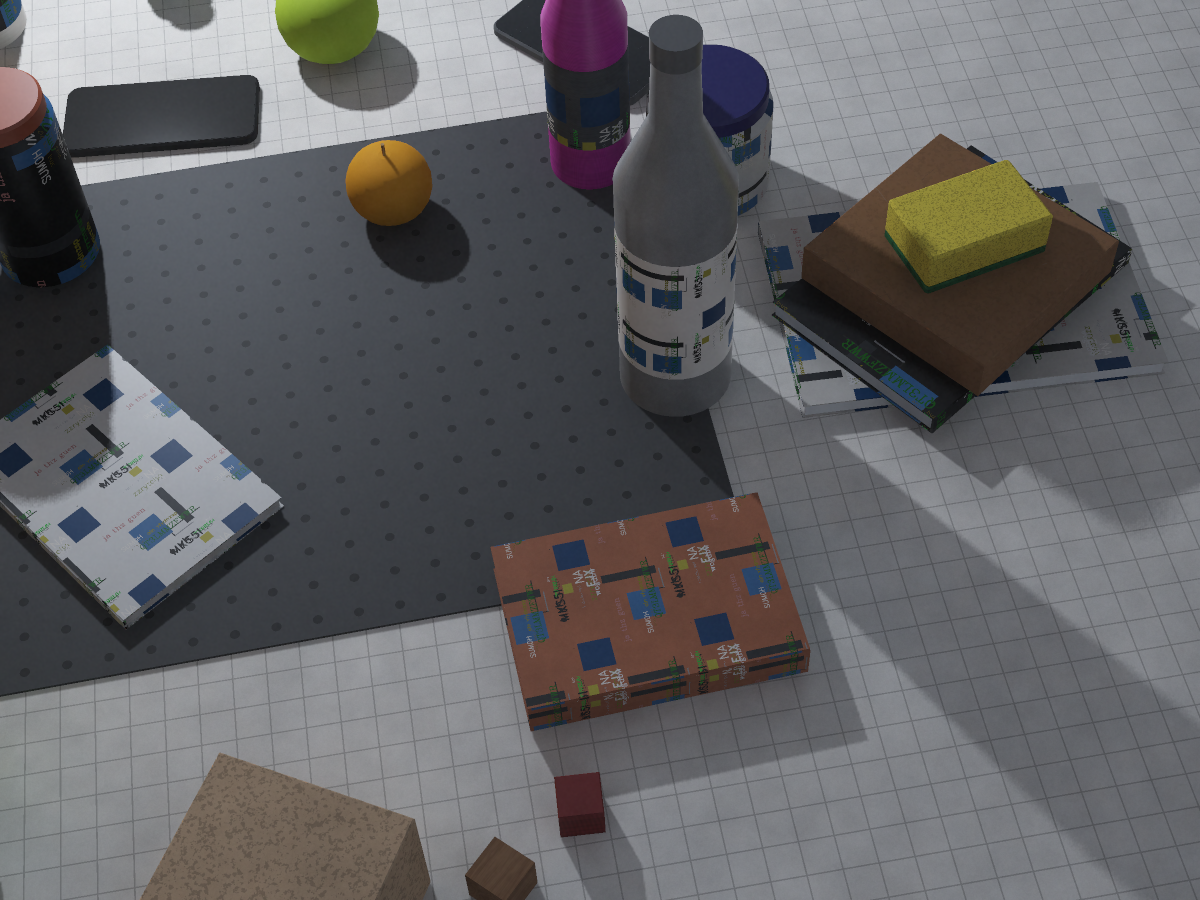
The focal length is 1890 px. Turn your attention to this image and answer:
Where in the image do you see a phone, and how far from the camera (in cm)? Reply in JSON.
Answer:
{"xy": [162, 115], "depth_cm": 144.2}

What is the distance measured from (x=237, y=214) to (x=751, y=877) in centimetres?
62.9

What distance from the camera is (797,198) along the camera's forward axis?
1381 millimetres

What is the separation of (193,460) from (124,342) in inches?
5.06

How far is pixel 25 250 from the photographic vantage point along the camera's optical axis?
1311 millimetres

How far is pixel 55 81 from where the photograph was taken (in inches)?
58.28

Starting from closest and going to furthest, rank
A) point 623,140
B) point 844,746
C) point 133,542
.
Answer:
point 844,746
point 133,542
point 623,140

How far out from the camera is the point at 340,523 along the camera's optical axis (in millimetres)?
1222

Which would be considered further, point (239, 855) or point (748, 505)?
point (748, 505)

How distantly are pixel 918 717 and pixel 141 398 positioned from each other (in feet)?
1.823

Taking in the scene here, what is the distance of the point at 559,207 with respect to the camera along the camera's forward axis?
138.1 cm

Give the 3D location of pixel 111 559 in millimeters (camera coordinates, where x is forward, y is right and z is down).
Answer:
(1198, -310, 69)

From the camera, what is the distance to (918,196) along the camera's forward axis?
124.9 centimetres

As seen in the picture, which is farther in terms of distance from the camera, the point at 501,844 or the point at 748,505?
the point at 748,505

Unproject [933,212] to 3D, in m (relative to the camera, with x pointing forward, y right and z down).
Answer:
(1.240, 0.219, -0.156)

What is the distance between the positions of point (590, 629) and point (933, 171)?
1.378 feet

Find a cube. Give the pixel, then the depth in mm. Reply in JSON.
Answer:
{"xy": [580, 804], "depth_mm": 1073}

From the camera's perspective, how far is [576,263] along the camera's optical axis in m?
1.348

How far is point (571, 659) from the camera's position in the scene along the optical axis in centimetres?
112.7
